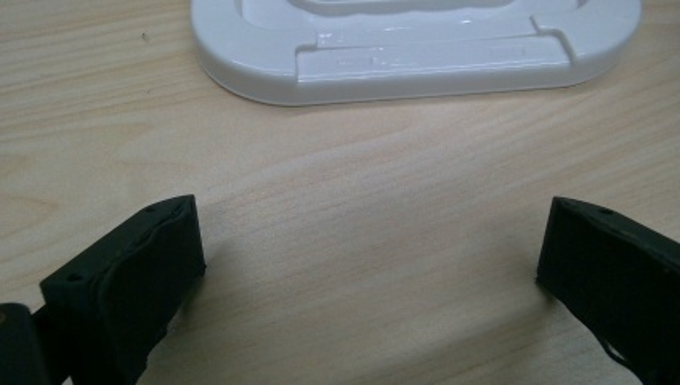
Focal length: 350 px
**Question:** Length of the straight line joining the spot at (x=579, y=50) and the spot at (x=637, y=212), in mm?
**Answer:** 56 mm

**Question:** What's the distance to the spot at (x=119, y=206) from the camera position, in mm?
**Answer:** 106 mm

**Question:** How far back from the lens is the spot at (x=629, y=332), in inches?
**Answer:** 2.5 in

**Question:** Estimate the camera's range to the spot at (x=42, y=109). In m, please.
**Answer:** 0.122 m

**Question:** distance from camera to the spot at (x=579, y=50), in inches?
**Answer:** 4.6 in

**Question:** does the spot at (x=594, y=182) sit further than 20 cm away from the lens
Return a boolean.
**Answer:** false

